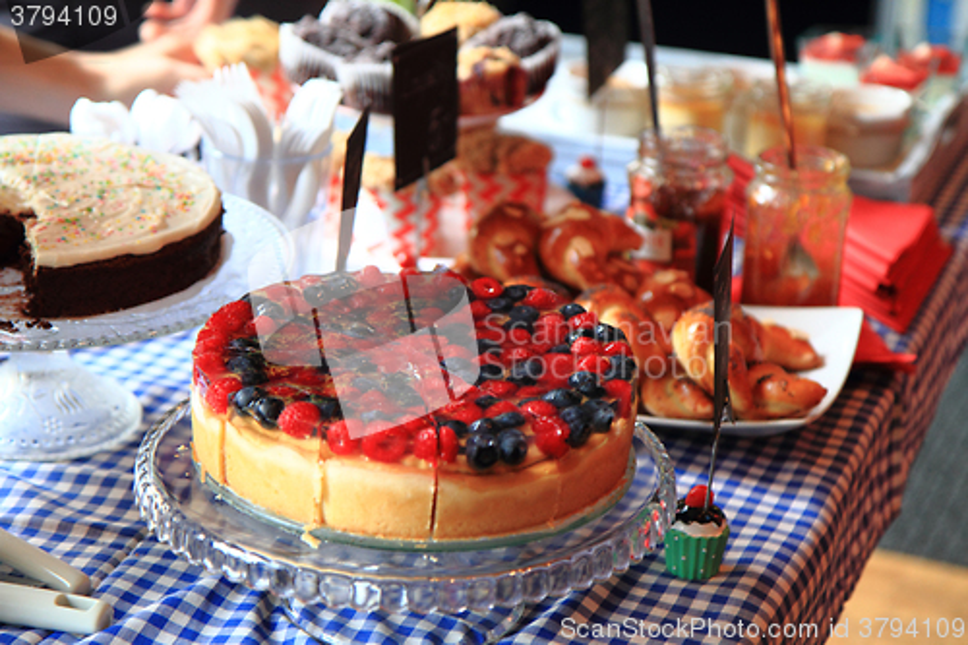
The jar of orange preserve at (796, 227) appears at a camera distance of 1.117 m.
From the image, the width of the jar of orange preserve at (796, 227) is estimated at 0.076 m.
The glass cake stand at (399, 564) lies at roughly 0.798 m from the camera.
Side to side, the width of the jam jar at (680, 200) is about 0.075 m.
From one end to the other, the glass cake stand at (399, 564) is roughly 0.277 m.
